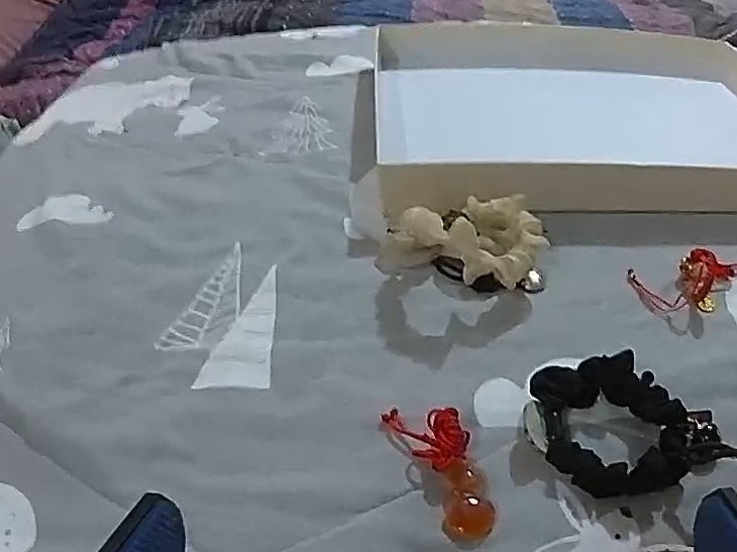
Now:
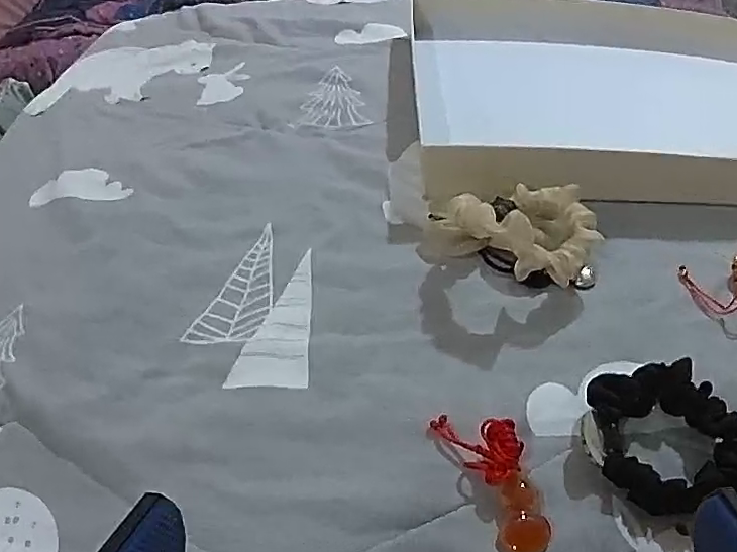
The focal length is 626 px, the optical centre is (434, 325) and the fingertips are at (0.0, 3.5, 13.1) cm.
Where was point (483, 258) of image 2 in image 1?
[437, 267]
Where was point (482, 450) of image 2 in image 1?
[428, 439]
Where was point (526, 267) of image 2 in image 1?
[473, 272]
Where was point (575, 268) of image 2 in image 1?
[522, 272]
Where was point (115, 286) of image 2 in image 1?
[95, 301]
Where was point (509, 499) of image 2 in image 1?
[454, 484]
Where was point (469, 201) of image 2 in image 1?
[420, 212]
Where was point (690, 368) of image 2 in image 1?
[632, 360]
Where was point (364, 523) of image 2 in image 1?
[319, 509]
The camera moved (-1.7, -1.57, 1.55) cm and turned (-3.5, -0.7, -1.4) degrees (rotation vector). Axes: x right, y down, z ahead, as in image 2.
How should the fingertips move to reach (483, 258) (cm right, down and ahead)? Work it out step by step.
Same point in image 1: (437, 267)
Lens distortion: small
Corrected for the turn = (437, 267) rotated by (3.5, 0.7, 1.4) degrees = (447, 228)
Shift in x = 447 - 483 = -36 px
Pixels from centre = 447 - 434 = 13 px
Depth = (focal length * move right - pixels from centre * move ahead) / shift = (626 * (-1.7) - 13 * 1.55) / (-36) = (-1064.2 - 20.15) / (-36) = -1084.35 / (-36) = 30.1 cm
Right of the camera = (x - centre x) * depth / focal length = (483 - 434) * 30.1 / 626 = 2.4 cm
Down from the camera = (y - centre y) * depth / focal length = (258 - 325) * 30.1 / 626 = -3.2 cm
From the fingertips = (right, down, depth) - fingertips = (2.4, -3.2, 30.1) - (0.0, 3.5, 13.1) = (2.4, -6.7, 17.0) cm
Between the fingers? no
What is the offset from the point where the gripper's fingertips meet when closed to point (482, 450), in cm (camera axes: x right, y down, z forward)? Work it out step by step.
Same point in image 1: (428, 439)
Lens distortion: small
Corrected for the turn = (428, 439) rotated by (3.5, 0.7, 1.4) degrees = (433, 400)
Shift in y = 400 - 450 = -50 px
Pixels from centre = 400 - 325 = 75 px
Depth = (focal length * move down - pixels from centre * move ahead) / shift = (626 * (-1.57) - 75 * 1.55) / (-50) = (-982.82 - 116.25) / (-50) = -1099.07 / (-50) = 22.0 cm
Right of the camera = (x - centre x) * depth / focal length = (482 - 434) * 22.0 / 626 = 1.7 cm
Down from the camera = (y - centre y) * depth / focal length = (450 - 325) * 22.0 / 626 = 4.4 cm
From the fingertips = (right, down, depth) - fingertips = (1.7, 4.4, 22.0) - (0.0, 3.5, 13.1) = (1.7, 0.9, 8.9) cm
Between the fingers? no
